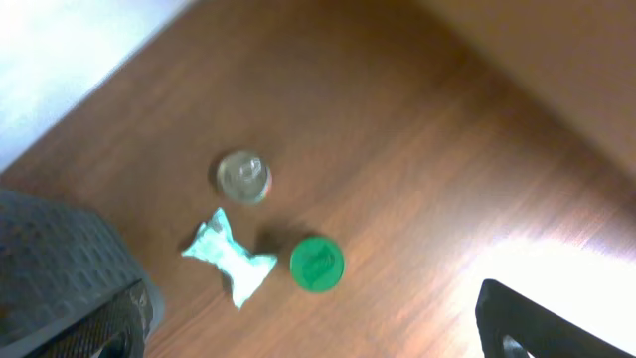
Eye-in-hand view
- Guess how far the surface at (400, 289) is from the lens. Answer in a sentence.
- Measured from the camera, the surface at (400, 289) is 45.3 cm away.
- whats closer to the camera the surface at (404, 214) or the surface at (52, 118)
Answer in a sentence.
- In the comparison between the surface at (404, 214) and the surface at (52, 118), the closer to the camera is the surface at (404, 214).
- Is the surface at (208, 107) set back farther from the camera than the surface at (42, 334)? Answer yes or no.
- Yes
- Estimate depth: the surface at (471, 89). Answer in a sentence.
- The z-distance from the camera to the surface at (471, 89) is 49.2 cm.
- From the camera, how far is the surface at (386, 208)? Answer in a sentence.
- The distance from the camera to the surface at (386, 208) is 47.4 cm.
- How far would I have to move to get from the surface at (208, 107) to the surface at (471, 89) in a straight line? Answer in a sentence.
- Taking depth into account, the surface at (208, 107) and the surface at (471, 89) are 41.8 cm apart.
